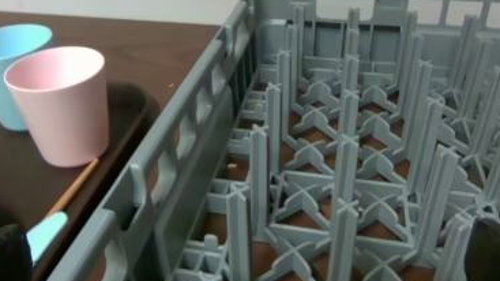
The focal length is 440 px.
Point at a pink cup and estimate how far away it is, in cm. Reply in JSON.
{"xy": [76, 141], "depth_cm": 35.8}
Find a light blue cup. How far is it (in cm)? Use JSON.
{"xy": [17, 40], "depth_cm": 42.4}
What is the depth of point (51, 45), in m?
0.401
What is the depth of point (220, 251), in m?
0.281
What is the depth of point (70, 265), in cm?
17.4
